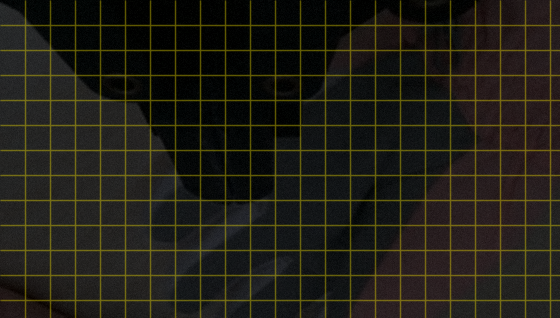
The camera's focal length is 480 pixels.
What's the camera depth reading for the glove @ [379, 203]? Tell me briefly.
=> Looks like 16.4 cm.
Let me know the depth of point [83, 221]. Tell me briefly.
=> 22.3 cm, roughly.
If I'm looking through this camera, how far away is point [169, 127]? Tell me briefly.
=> Around 8.3 cm.
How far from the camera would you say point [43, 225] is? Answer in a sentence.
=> It's about 22.6 cm away.
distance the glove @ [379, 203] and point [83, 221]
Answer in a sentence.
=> I get 14.0 cm.
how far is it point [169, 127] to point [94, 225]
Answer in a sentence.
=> I get 16.1 cm.
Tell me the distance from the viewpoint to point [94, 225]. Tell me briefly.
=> About 22.4 cm from the camera.
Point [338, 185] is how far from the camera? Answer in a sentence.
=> That's 16.5 cm.
